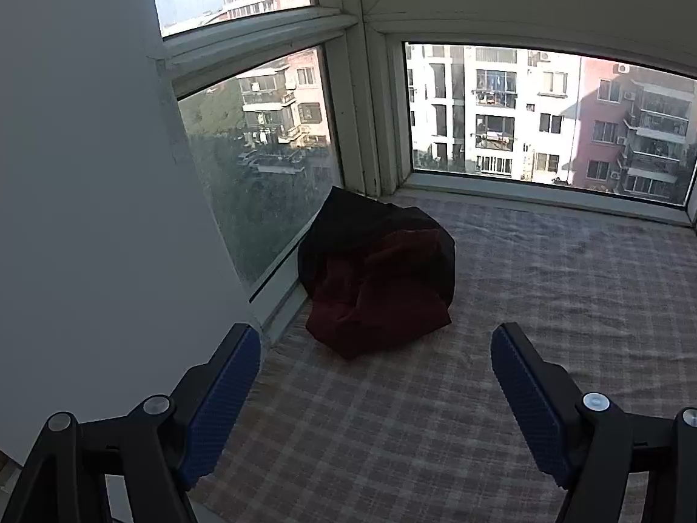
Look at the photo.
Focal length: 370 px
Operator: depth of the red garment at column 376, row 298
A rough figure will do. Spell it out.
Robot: Forty-seven centimetres.
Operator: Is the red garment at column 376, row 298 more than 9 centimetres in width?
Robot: Yes.
